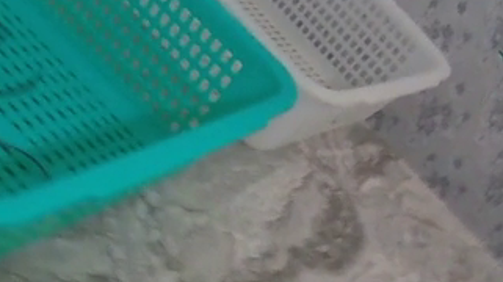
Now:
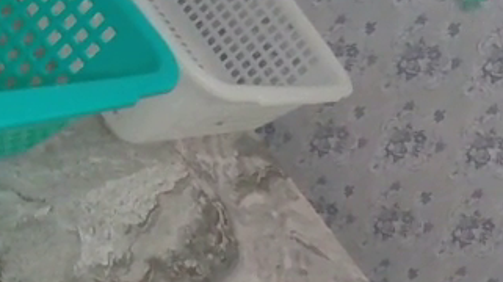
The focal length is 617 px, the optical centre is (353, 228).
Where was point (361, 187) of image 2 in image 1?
[469, 158]
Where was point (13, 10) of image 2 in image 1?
[160, 56]
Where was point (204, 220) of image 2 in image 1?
[330, 209]
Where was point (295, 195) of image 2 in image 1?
[408, 174]
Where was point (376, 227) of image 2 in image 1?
[488, 195]
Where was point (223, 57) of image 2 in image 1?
[329, 56]
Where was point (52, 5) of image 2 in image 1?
[190, 48]
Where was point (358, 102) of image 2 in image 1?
[457, 79]
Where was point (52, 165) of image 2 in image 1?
[204, 179]
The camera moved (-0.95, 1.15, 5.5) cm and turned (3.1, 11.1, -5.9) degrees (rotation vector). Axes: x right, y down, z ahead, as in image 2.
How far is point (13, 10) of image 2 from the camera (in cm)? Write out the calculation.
In image 1: (160, 56)
Lens distortion: too large to triangulate
Depth by eye ~ 36.5 cm
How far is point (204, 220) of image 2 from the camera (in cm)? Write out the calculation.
In image 1: (330, 209)
Lens distortion: small
Without the rotation = (330, 209) rotated by (-3.1, -11.1, 5.9) degrees = (209, 234)
Disparity in y = 234 - 220 = 14 px
Pixels from centre = 234 - 228 = 6 px
Depth = (focal length * move down - pixels from centre * move ahead) / disparity = (617 * 1.15 - 6 * 5.5) / 14 = (709.55 - 33) / 14 = 676.55 / 14 = 48.3 cm
